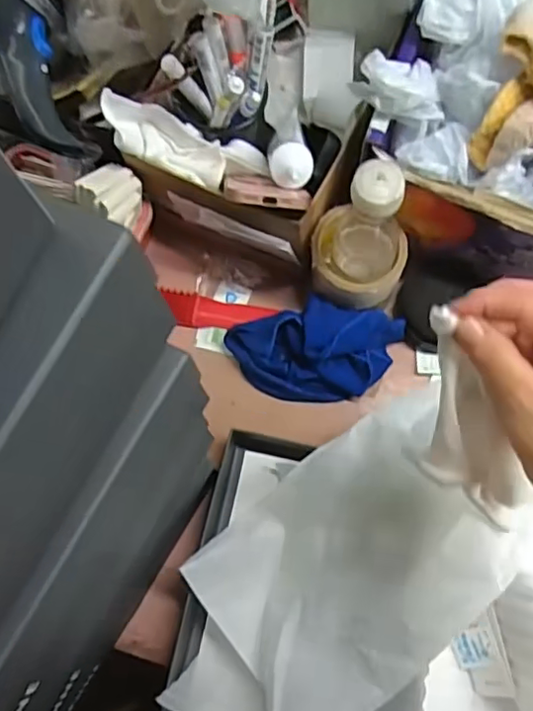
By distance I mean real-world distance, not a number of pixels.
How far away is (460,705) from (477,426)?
329 mm

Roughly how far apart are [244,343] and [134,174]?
187 mm

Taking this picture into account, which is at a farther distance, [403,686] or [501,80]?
[501,80]

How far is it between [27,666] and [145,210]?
44.3 centimetres

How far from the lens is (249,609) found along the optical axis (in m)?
0.51

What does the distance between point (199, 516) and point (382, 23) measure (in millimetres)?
524

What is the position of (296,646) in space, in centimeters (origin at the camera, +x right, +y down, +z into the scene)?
(2.5, 24.8, 47.8)

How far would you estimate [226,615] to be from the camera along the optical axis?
509mm

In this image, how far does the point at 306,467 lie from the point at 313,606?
12.6 centimetres

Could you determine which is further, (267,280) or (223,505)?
(267,280)

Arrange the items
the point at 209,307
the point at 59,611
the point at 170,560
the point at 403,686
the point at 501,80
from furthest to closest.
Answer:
the point at 209,307 → the point at 170,560 → the point at 501,80 → the point at 403,686 → the point at 59,611

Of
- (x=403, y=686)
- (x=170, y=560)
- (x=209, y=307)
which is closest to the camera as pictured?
(x=403, y=686)

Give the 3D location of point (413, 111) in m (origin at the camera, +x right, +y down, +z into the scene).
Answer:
(0.124, -0.201, 0.515)

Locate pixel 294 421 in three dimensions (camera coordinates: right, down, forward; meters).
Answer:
(0.030, 0.071, 0.622)

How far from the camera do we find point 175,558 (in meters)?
0.57

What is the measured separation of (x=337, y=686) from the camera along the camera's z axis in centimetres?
44.9

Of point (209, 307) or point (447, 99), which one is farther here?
point (209, 307)

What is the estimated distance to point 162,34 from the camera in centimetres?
59.6

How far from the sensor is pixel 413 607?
0.43 m

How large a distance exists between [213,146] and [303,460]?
304mm

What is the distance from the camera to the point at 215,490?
57.4 cm

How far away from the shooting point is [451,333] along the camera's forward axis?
324mm

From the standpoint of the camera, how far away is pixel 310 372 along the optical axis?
59.2 centimetres
